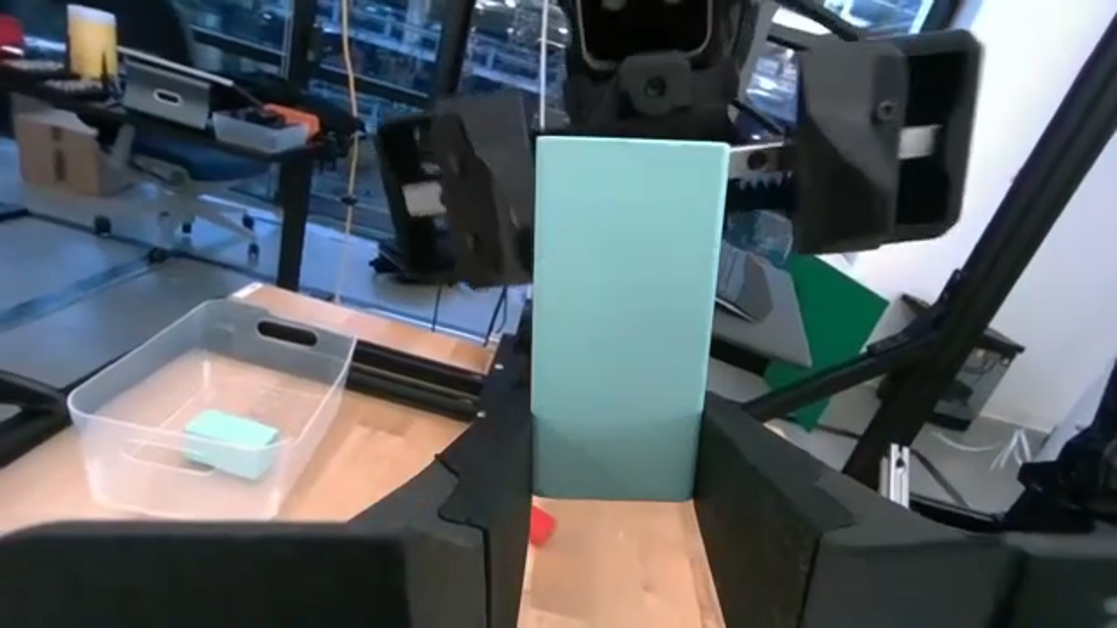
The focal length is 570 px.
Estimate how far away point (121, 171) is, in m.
2.76
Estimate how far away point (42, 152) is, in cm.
280.0
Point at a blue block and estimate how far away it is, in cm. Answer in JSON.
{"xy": [630, 192], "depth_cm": 9.3}
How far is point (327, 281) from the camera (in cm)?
271.2
